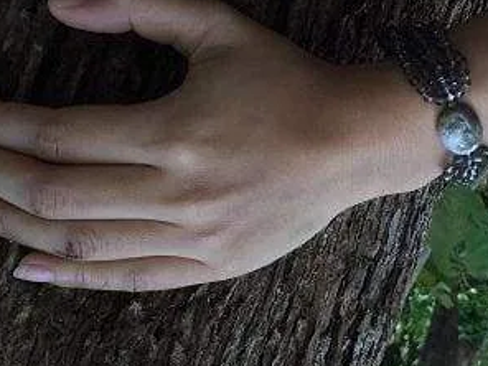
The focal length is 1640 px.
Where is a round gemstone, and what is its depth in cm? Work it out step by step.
Pixel: (459, 129)
Opposite edges: (449, 104), (469, 152)
Span in pixels = sqrt((469 - 449)**2 + (152 - 104)**2) = 52 px
True span ~ 1.9 cm
Depth = focal length * true span / span in pixels = 1640 * 1.9 / 52 = 59.9 cm
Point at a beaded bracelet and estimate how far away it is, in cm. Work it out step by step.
Pixel: (444, 93)
Opposite edges: (412, 25), (478, 178)
Span in pixels = sqrt((478 - 412)**2 + (178 - 25)**2) = 167 px
True span ~ 6.0 cm
Depth = focal length * true span / span in pixels = 1640 * 6.0 / 167 = 58.9 cm
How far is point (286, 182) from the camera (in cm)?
58.8
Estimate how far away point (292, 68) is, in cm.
58.8
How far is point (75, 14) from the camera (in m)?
0.612
